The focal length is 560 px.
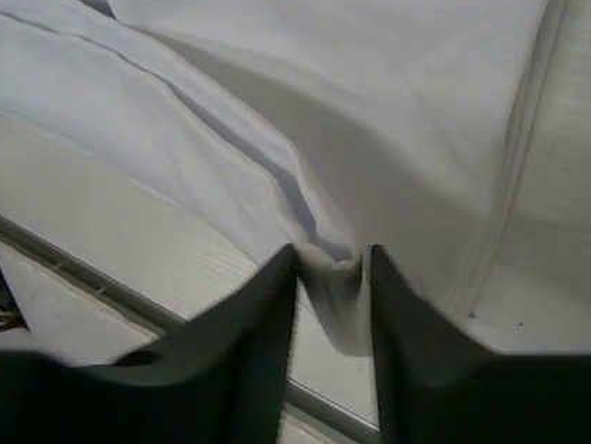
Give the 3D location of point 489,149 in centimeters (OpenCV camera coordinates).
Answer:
(5.7, -2.1, 15.6)

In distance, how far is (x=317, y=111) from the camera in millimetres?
188

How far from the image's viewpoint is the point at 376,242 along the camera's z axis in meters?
0.203

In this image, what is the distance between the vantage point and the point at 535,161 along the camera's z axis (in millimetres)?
163

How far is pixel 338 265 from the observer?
0.142 m

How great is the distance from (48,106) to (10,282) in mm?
315

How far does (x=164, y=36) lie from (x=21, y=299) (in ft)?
1.306

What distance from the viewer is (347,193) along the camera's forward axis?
0.195m

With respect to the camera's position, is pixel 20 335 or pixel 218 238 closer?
pixel 218 238

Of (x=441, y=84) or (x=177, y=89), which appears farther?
(x=177, y=89)

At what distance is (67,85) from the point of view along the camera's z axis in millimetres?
246

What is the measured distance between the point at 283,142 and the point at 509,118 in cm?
6.7

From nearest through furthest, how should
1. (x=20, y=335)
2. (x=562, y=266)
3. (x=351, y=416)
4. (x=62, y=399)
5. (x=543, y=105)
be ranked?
(x=62, y=399) → (x=543, y=105) → (x=562, y=266) → (x=351, y=416) → (x=20, y=335)

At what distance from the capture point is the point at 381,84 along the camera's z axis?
0.167m

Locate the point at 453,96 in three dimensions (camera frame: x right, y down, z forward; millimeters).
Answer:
(45, -36, 153)

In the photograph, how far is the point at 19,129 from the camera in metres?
0.368

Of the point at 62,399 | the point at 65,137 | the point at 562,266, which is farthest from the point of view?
the point at 65,137

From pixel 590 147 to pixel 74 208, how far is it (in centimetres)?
32.7

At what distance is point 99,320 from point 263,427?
0.380 m

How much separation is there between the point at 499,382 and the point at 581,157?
0.144 meters

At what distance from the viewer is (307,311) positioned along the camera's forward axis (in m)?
0.281

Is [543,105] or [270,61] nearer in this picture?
[543,105]

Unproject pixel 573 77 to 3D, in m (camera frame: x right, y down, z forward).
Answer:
(0.076, -0.040, 0.143)
